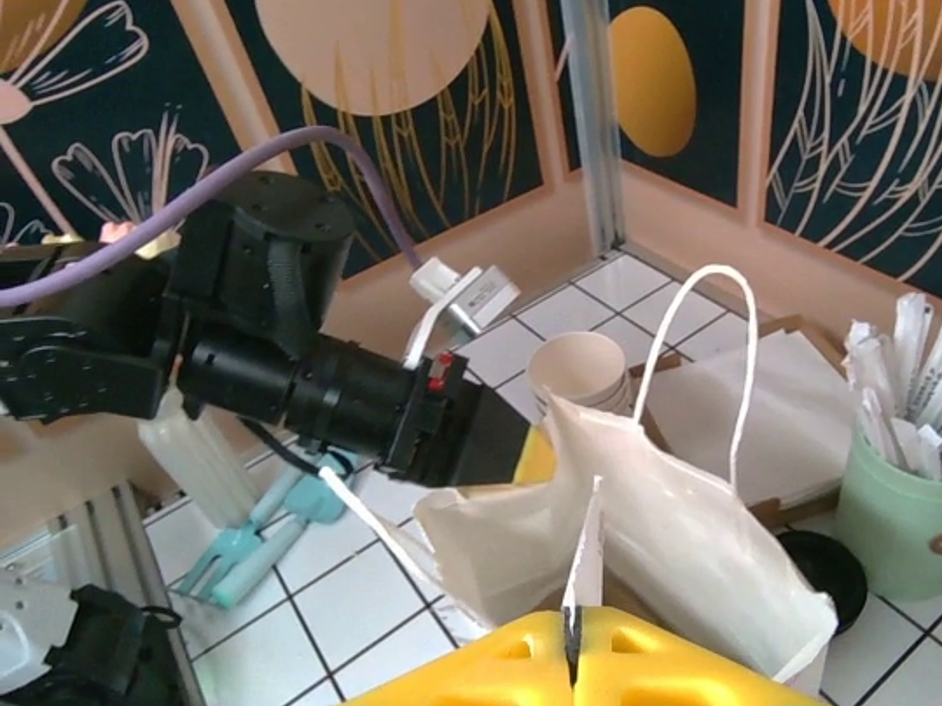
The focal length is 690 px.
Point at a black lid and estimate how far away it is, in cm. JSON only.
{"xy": [829, 565], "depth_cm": 57.9}
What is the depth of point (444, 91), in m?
0.803
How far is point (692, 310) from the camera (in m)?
0.885
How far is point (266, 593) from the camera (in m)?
0.666
